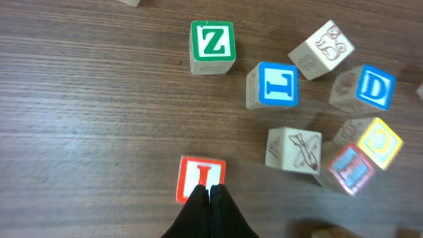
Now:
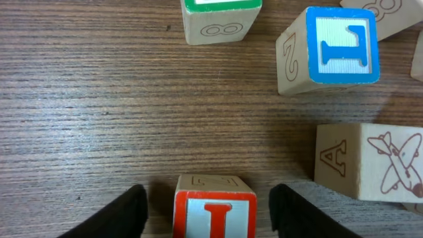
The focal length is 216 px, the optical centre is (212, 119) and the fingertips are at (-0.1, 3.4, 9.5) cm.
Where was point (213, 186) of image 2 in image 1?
[201, 157]
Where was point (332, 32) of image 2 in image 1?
[273, 76]
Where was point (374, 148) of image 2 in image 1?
[292, 141]
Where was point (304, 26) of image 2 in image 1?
[258, 72]
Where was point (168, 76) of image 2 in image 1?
[178, 92]
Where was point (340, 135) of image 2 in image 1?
[277, 134]
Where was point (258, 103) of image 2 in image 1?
[232, 113]
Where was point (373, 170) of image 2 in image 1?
[290, 154]
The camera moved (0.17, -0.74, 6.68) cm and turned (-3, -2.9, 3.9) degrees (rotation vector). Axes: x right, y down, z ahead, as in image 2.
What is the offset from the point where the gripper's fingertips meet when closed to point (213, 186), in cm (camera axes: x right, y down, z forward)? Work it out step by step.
Match in image 1: (201, 157)
Lens distortion: small
Corrected for the turn = (201, 157) rotated by (3, 2.9, -3.9) degrees = (214, 146)
Disparity in y = 146 − 186 = -40 px
Pixels from centre = 146 − 119 = 27 px
Depth = (focal length × move down − pixels from centre × move ahead) ÷ disparity = (216 × (-0.74) − 27 × 6.68) ÷ (-40) = (-159.84 − 180.36) ÷ (-40) = -340.2 ÷ (-40) = 8.5 cm
Right of the camera = (x − centre x) × depth ÷ focal length = (213 − 212) × 8.5 ÷ 216 = 0.0 cm
Down from the camera = (y − centre y) × depth ÷ focal length = (186 − 119) × 8.5 ÷ 216 = 2.6 cm
Offset = (right, down, depth) − fingertips = (0.0, 2.6, 8.5) − (-0.1, 3.4, 9.5) = (0.1, -0.8, -1.0) cm
Would closing now pinch that exact spot? maybe
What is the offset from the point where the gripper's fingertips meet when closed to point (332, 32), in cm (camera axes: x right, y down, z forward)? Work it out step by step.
Match in image 1: (273, 76)
Lens distortion: small
Corrected for the turn = (273, 76) rotated by (3, 2.9, -3.9) degrees = (282, 59)
Disparity in x = 282 − 332 = -50 px
Pixels from centre = 282 − 212 = 70 px
Depth = (focal length × move right − pixels from centre × move ahead) ÷ disparity = (216 × 0.17 − 70 × 6.68) ÷ (-50) = (36.72 − 467.6) ÷ (-50) = -430.88 ÷ (-50) = 8.6 cm
Right of the camera = (x − centre x) × depth ÷ focal length = (332 − 212) × 8.6 ÷ 216 = 4.8 cm
Down from the camera = (y − centre y) × depth ÷ focal length = (32 − 119) × 8.6 ÷ 216 = -3.5 cm
Offset = (right, down, depth) − fingertips = (4.8, -3.5, 8.6) − (-0.1, 3.4, 9.5) = (4.9, -6.9, -0.9) cm
Would closing now pinch that exact spot? no
